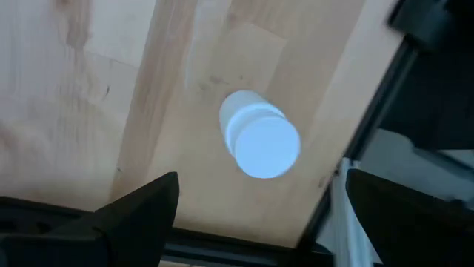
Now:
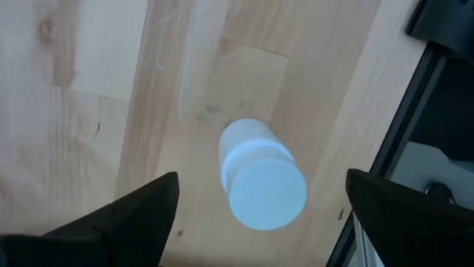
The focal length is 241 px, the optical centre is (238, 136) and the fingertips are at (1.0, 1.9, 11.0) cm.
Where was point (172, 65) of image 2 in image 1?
[181, 35]
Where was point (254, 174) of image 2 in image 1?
[257, 129]
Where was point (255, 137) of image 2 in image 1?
[256, 102]
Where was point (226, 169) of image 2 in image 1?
[231, 127]
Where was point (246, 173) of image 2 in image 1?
[250, 129]
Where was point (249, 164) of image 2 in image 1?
[254, 120]
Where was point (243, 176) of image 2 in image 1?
[247, 131]
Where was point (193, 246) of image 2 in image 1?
[189, 209]
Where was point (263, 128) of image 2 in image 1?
[260, 98]
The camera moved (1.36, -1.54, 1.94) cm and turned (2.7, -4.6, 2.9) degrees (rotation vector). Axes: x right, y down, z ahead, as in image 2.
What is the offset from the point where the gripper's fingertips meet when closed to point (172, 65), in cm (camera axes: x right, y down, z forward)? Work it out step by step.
In image 1: (181, 35)
Lens distortion: small
With the camera's turn undone = (181, 35) rotated by (-2.7, 4.6, -2.9) degrees = (197, 52)
Shift in x = 197 - 172 = 25 px
Pixels from centre = 197 - 238 = -41 px
Depth = (focal length * move right - pixels from centre * move ahead) / shift = (241 * 1.36 - (-41) * 1.94) / 25 = (327.76 - (-79.54)) / 25 = 407.3 / 25 = 16.3 cm
Right of the camera = (x - centre x) * depth / focal length = (172 - 238) * 16.3 / 241 = -4.5 cm
Down from the camera = (y - centre y) * depth / focal length = (65 - 136) * 16.3 / 241 = -4.8 cm
Offset = (right, down, depth) - fingertips = (-4.5, -4.8, 16.3) - (1.0, 1.9, 11.0) = (-5.5, -6.7, 5.3) cm
Is that point where the fingertips would close? no
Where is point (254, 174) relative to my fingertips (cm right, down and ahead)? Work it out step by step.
In image 1: (257, 129)
Lens distortion: small
With the camera's turn undone = (257, 129) rotated by (-2.7, 4.6, -2.9) degrees = (277, 139)
Shift in y = 139 - 174 = -35 px
Pixels from centre = 139 - 136 = 3 px
Depth = (focal length * move down - pixels from centre * move ahead) / shift = (241 * (-1.54) - 3 * 1.94) / (-35) = (-371.14 - 5.82) / (-35) = -376.96 / (-35) = 10.8 cm
Right of the camera = (x - centre x) * depth / focal length = (254 - 238) * 10.8 / 241 = 0.7 cm
Down from the camera = (y - centre y) * depth / focal length = (174 - 136) * 10.8 / 241 = 1.7 cm
Offset = (right, down, depth) - fingertips = (0.7, 1.7, 10.8) - (1.0, 1.9, 11.0) = (-0.3, -0.2, -0.2) cm
Is that point where the fingertips would close? yes
